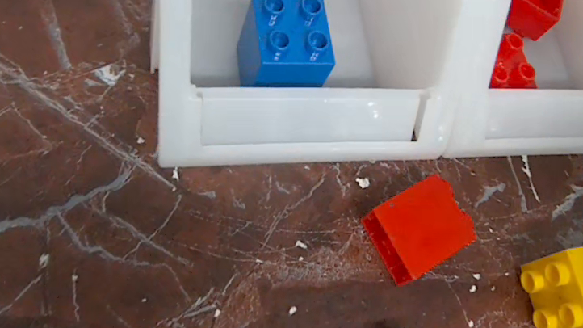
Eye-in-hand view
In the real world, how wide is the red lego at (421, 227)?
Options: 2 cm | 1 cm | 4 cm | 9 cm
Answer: 4 cm
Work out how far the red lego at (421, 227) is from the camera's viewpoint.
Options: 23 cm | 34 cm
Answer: 23 cm
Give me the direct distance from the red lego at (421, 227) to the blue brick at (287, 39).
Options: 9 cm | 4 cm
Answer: 9 cm
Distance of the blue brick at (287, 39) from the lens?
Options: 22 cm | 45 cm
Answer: 22 cm
